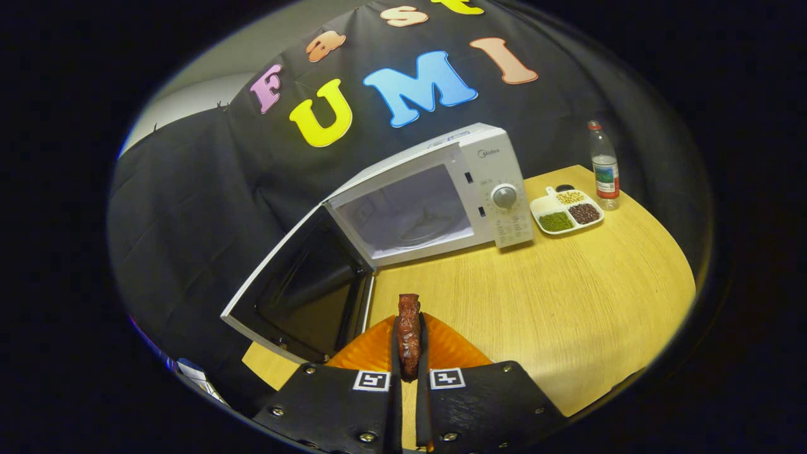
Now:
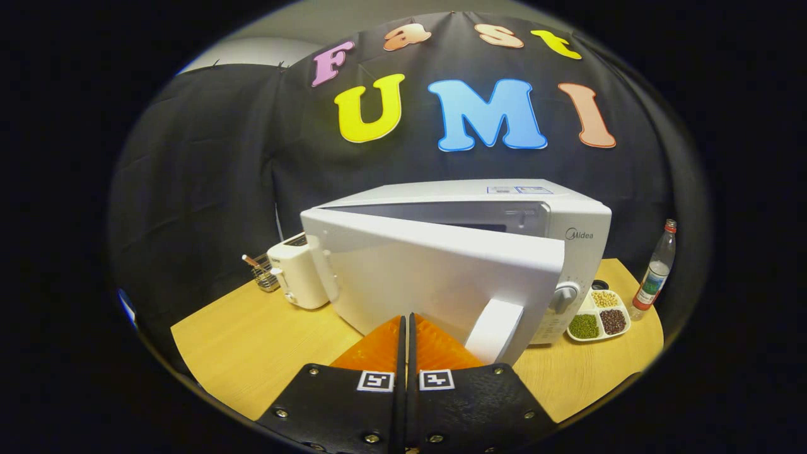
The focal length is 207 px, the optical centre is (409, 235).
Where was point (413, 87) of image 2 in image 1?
[351, 86]
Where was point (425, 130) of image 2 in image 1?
[376, 117]
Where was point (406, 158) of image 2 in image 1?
[371, 143]
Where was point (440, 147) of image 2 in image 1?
[393, 125]
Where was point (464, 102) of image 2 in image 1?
[397, 84]
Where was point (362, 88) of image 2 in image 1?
[308, 101]
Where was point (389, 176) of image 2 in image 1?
[364, 162]
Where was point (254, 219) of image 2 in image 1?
[268, 240]
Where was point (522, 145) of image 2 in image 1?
[458, 101]
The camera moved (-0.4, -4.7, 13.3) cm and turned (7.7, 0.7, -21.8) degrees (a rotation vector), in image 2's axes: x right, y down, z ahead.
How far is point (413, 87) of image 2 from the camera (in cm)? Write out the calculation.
In image 1: (351, 86)
Lens distortion: too large to triangulate
Estimated depth ≈ 52.5 cm
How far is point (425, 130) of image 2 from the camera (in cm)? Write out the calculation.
In image 1: (376, 117)
Lens distortion: too large to triangulate
Estimated depth ≈ 56.8 cm
